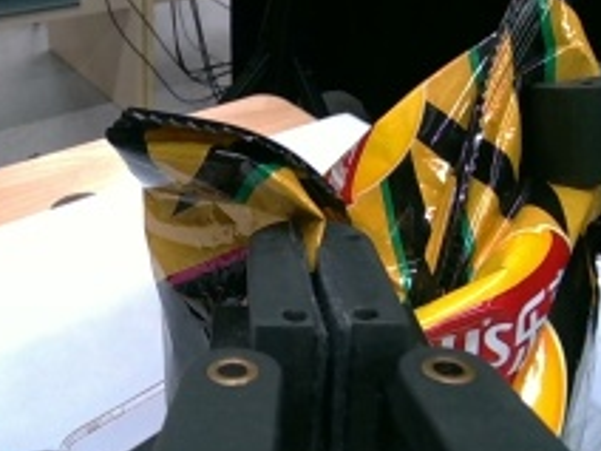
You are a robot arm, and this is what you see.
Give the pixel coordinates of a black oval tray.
not in view

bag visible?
yes

